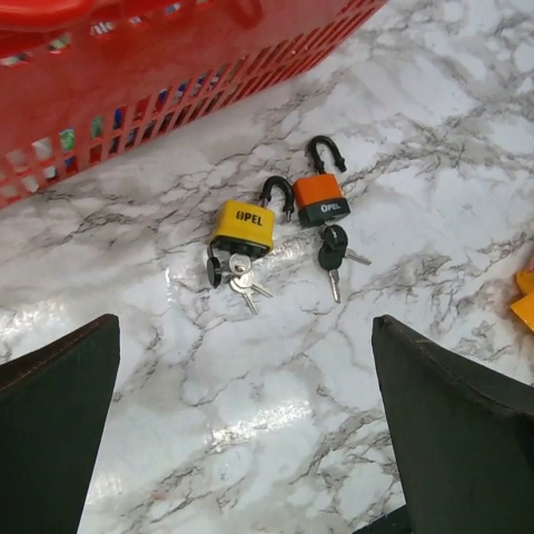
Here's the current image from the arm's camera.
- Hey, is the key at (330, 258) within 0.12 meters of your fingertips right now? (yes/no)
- no
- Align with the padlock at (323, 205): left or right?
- right
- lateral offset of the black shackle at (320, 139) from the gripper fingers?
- right 6.0 centimeters
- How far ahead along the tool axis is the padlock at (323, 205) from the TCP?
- 21.1 centimeters
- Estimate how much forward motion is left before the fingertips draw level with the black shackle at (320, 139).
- 28.4 centimeters
